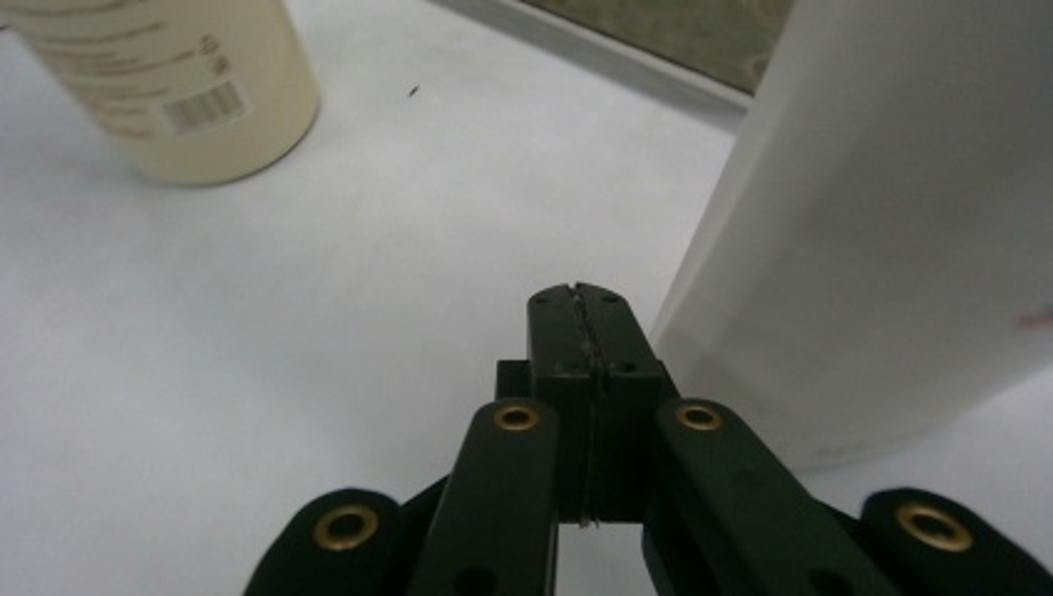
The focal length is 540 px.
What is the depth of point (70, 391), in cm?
16.2
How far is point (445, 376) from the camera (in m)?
0.162
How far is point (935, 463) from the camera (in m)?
0.145
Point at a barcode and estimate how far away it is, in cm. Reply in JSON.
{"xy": [209, 108], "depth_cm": 17.7}
